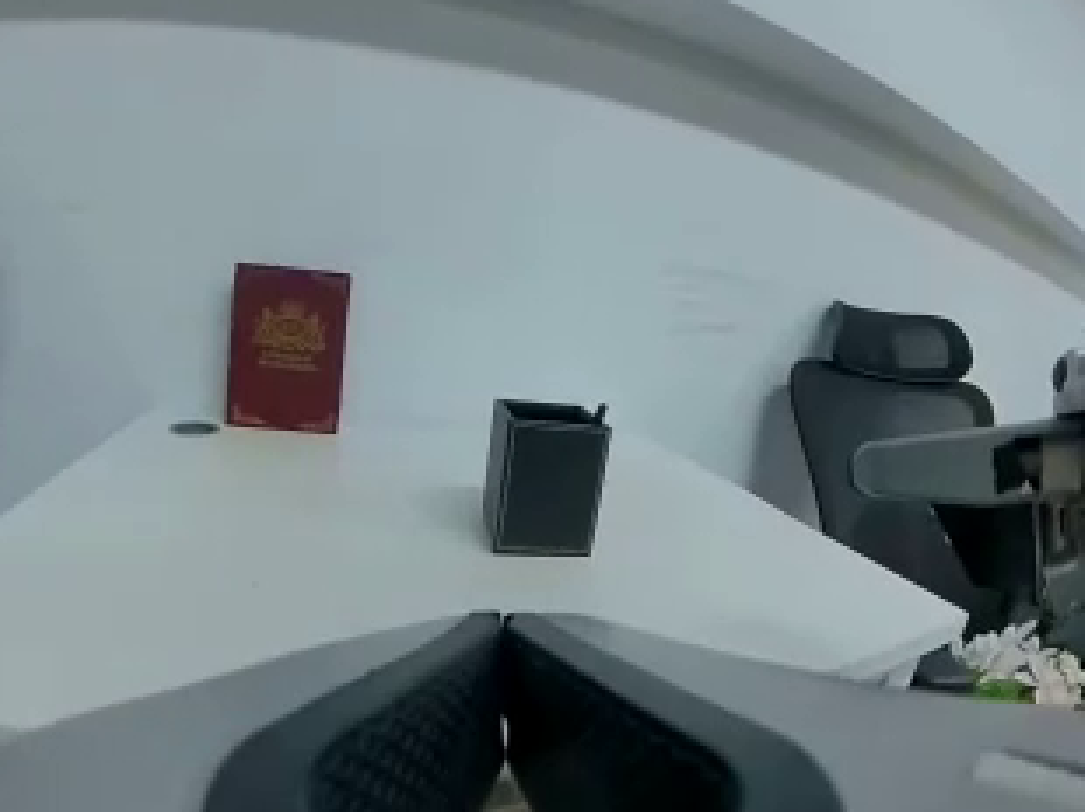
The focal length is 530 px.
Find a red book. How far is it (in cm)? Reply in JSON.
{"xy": [285, 344], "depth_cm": 67.6}
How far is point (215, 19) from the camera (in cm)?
62.9
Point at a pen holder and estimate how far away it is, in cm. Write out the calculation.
Location: (547, 481)
Edge pixels: (489, 473), (600, 486)
Apparent size = √((600 - 489)² + (486 - 473)²) = 112 px
True size ≈ 9.3 cm
Depth = focal length × true size / apparent size = 530 × 9.3 / 112 = 44.0 cm
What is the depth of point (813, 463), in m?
0.87
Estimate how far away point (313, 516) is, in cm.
45.2
